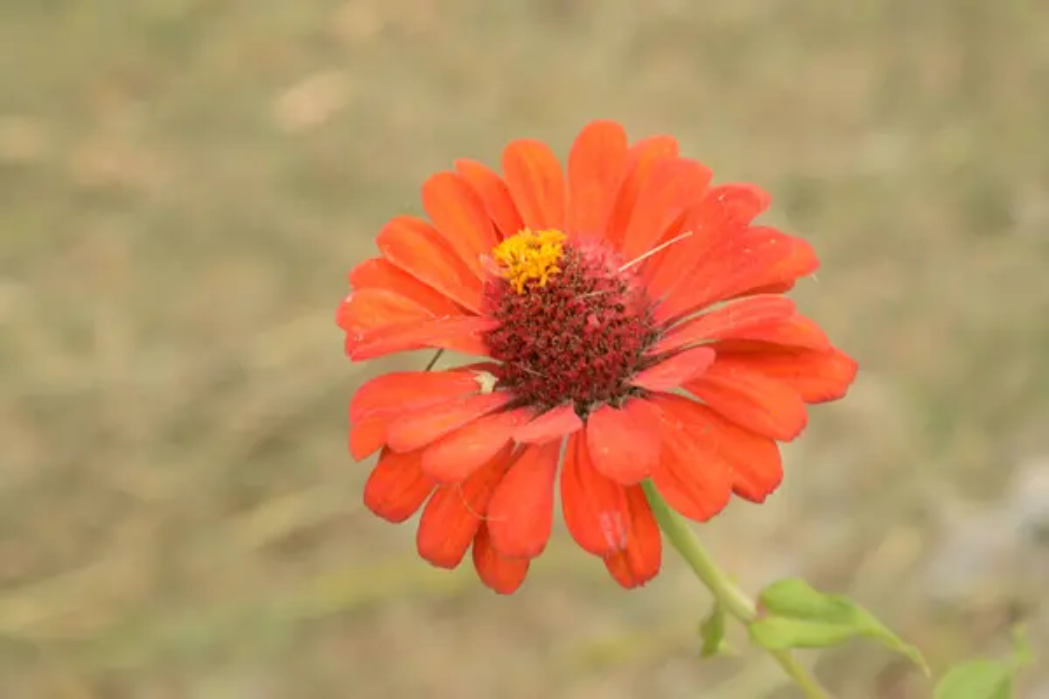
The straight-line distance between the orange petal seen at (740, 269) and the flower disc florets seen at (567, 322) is 2.4 cm.
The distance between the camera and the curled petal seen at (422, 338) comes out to 18.4 cm.
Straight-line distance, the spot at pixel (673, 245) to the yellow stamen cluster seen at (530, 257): 1.9 cm.
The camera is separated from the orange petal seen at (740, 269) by 18.6 cm.
